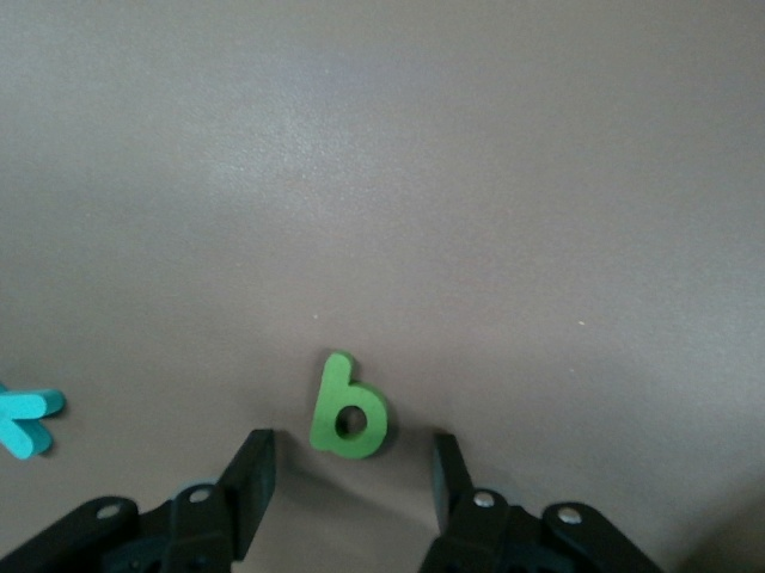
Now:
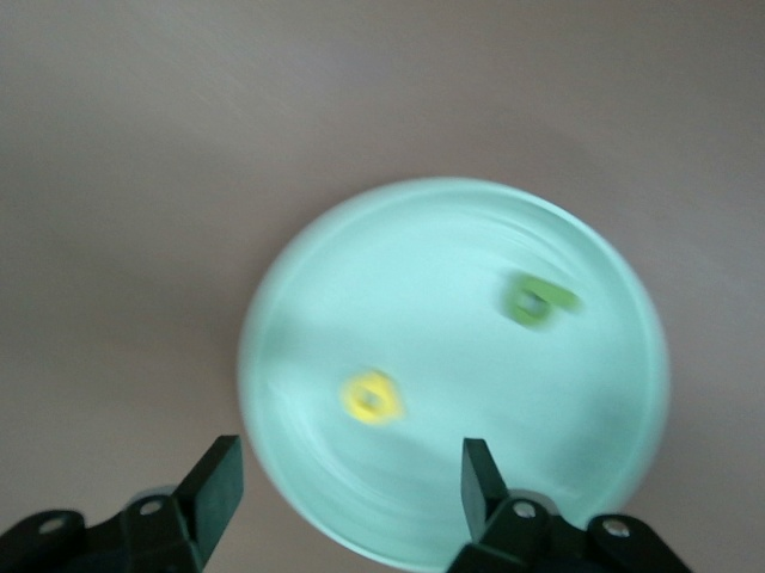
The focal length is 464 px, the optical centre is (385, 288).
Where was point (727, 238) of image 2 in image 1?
out of view
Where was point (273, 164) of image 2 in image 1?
[699, 428]
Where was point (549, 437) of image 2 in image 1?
out of view
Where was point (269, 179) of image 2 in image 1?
[692, 451]
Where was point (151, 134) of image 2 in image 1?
[505, 382]
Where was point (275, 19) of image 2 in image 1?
[711, 220]
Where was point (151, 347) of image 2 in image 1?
out of view
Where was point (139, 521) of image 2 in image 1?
on the gripper
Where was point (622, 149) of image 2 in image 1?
out of view
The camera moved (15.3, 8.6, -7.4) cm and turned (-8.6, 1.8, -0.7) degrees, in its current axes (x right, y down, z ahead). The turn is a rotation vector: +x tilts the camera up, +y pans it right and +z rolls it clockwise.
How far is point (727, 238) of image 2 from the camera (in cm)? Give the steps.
Match in image 1: out of view, so can't triangulate
Estimated depth ≈ 22.8 cm
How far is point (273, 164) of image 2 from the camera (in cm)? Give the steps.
Match in image 1: (699, 428)
Lens distortion: small
Corrected for the turn = (699, 428) rotated by (8.6, -1.8, 0.7) degrees = (667, 356)
Shift in x = 667 − 273 = 394 px
Pixels from centre = 667 − 385 = 282 px
Depth = (focal length × move right − pixels from centre × move ahead) ÷ shift = (464 × 15.3 − 282 × (-7.4)) ÷ 394 = (7099.2 − (-2086.8)) ÷ 394 = 9186 ÷ 394 = 23.3 cm
